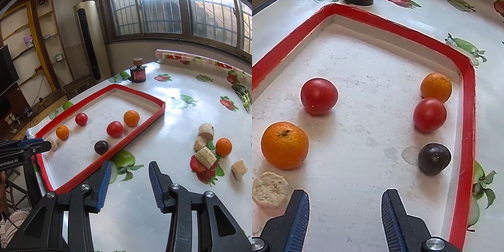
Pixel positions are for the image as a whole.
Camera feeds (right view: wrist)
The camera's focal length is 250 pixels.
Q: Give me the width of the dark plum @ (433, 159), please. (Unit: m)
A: Approximately 0.029 m.
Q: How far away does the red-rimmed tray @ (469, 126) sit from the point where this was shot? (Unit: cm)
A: Approximately 22.7 cm.
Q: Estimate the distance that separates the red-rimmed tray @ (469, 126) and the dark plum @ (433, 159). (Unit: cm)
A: Approximately 6.7 cm.
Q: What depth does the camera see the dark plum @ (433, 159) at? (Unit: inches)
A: Approximately 7.6 in.
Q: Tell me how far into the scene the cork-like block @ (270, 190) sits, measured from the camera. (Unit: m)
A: Approximately 0.148 m.
